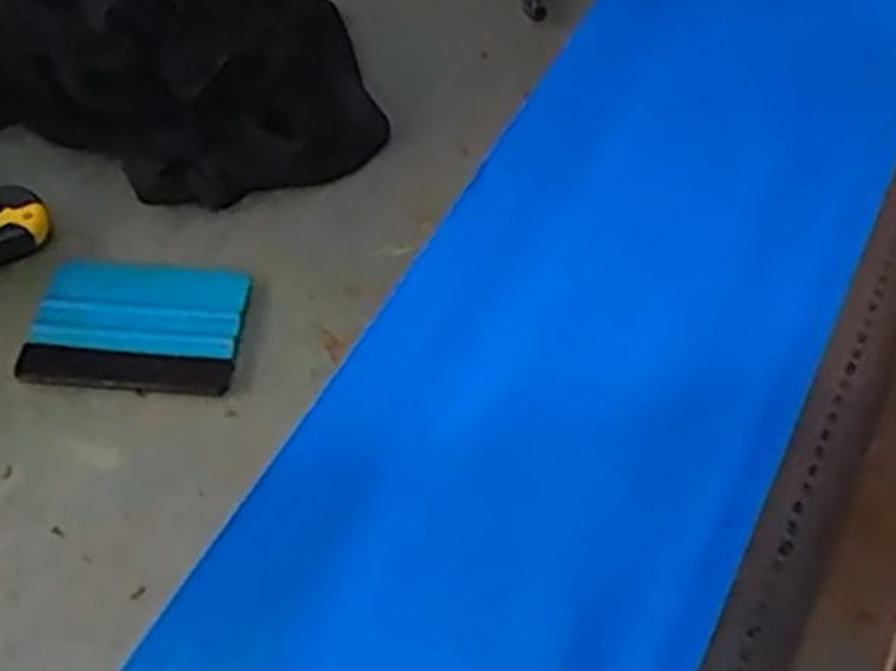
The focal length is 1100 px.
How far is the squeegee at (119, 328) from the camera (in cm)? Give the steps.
Edges: (31, 321), (242, 336)
Real size: about 9.9 cm
Size in the image = sqrt((242 - 31)^2 + (336 - 321)^2) = 212 px
Depth = focal length * real size / size in the image = 1100 * 9.9 / 212 = 51.4 cm
